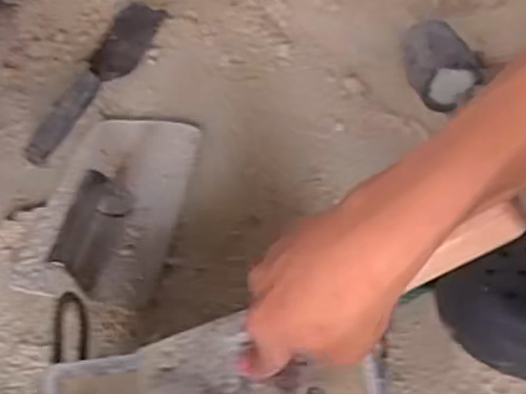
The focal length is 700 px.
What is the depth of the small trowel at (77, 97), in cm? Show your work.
Edge pixels: (150, 7), (39, 165)
True size ≈ 23.1 cm
Size in the image = √((150 - 39)² + (165 - 7)²) = 193 px
Distance = focal length · true size / size in the image = 700 · 23.1 / 193 = 83.8 cm
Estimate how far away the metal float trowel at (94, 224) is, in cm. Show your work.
Edge pixels: (150, 120), (95, 300)
True size ≈ 18.9 cm
Size in the image = √((150 - 95)² + (300 - 120)²) = 188 px
Distance = focal length · true size / size in the image = 700 · 18.9 / 188 = 70.4 cm
